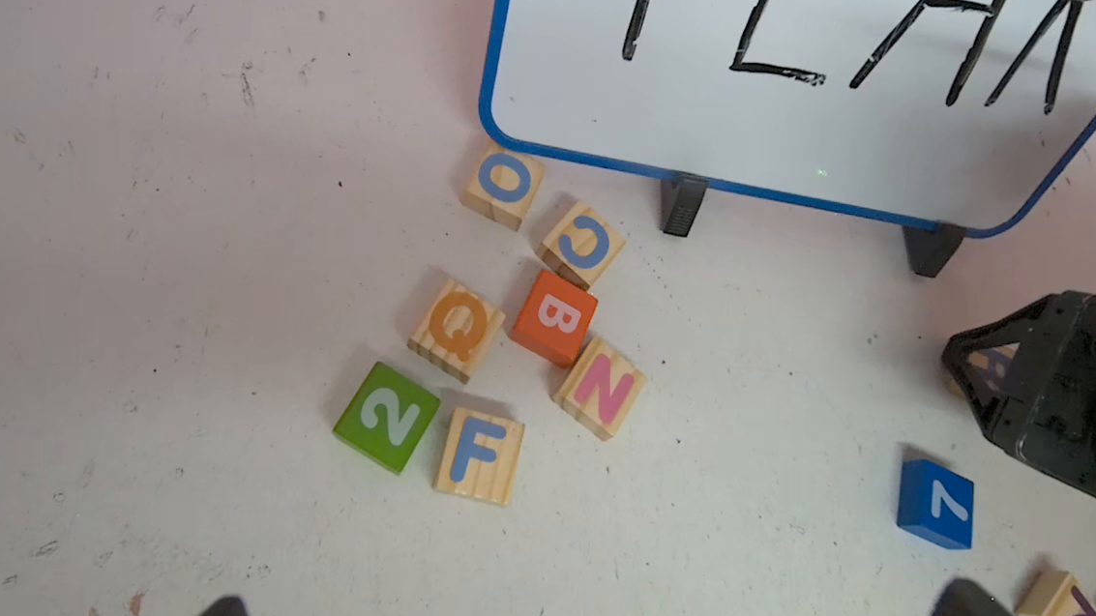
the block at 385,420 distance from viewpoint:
249 millimeters.
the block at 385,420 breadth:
29 millimeters.
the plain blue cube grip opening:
34 millimeters.
